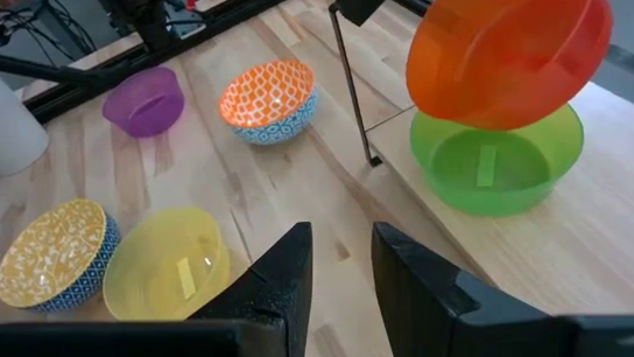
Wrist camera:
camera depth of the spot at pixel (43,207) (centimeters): 51.4
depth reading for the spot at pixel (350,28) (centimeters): 59.8
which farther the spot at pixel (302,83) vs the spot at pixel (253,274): spot at pixel (302,83)
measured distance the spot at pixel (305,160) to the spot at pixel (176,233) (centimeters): 16.3
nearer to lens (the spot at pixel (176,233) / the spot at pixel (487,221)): spot at pixel (487,221)
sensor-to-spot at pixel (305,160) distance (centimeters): 44.0
